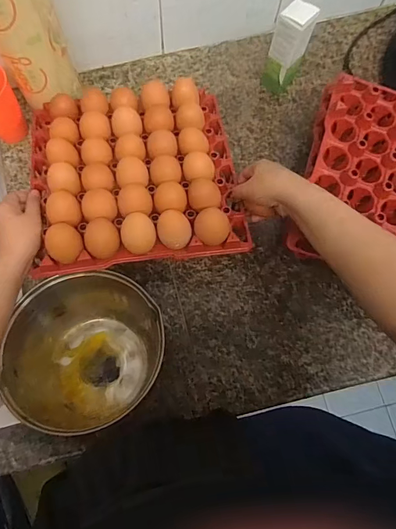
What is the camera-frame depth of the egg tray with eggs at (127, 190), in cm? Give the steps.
Edges: (30, 178), (234, 178)
True size across the line of sight ≈ 28.3 cm
Size in pixels = 234 − 30 = 204 px
Focal length ≈ 380 px
Distance = focal length × true size ÷ size in pixels = 380 × 28.3 ÷ 204 = 52.7 cm
